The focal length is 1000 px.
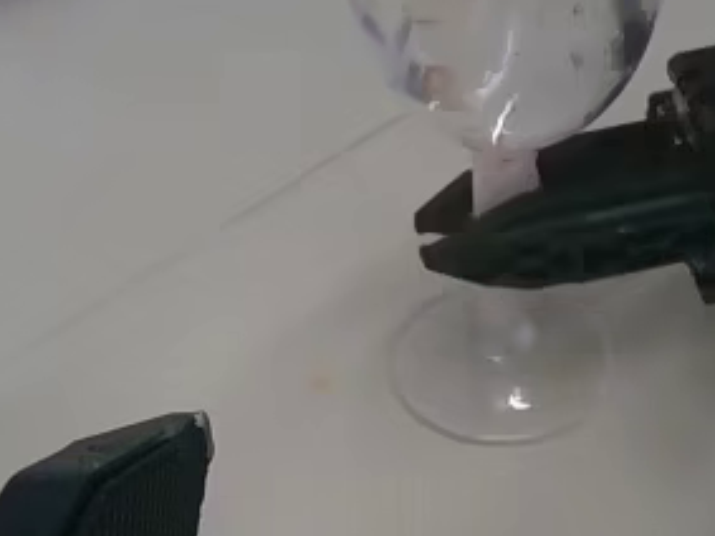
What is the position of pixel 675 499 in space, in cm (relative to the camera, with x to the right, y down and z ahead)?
(8.2, 5.9, 24.6)

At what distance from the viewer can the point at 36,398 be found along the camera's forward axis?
0.31m

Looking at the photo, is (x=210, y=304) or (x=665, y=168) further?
(x=210, y=304)

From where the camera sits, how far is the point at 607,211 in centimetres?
23.6

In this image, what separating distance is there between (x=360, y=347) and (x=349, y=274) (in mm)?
39

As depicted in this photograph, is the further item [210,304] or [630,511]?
[210,304]

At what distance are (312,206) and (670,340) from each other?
0.15 meters

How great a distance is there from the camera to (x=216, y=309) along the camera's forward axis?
1.100 feet

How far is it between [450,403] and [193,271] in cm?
11.4

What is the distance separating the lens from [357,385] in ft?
0.97

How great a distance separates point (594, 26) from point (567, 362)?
4.82 inches

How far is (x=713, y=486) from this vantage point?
247mm

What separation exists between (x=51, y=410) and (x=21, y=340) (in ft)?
0.13

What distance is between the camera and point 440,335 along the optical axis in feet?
1.02

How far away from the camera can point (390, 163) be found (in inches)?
15.65

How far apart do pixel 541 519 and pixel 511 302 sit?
8.8 centimetres

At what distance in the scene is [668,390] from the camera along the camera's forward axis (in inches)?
10.92

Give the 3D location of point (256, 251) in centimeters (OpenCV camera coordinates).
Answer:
(-3.5, -0.5, 35.9)

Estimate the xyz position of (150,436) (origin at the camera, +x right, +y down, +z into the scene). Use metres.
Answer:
(-0.018, 0.015, 0.092)

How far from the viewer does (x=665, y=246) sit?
238mm
